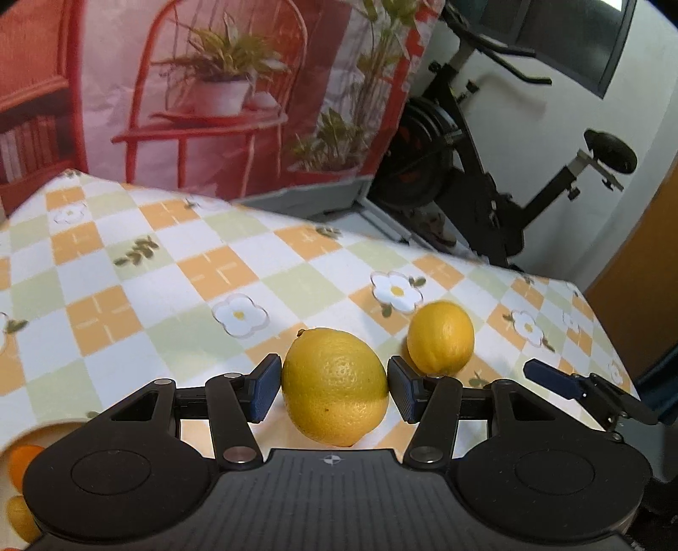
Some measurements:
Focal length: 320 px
> Which is further into the scene, the lemon seen at (335,389) or the exercise bike seen at (418,173)?
The exercise bike.
> how far the lemon seen at (335,389) from the exercise bike seen at (418,173)
About 1242 millimeters.
> Width of the lemon seen at (335,389) please.
About 48 millimeters.
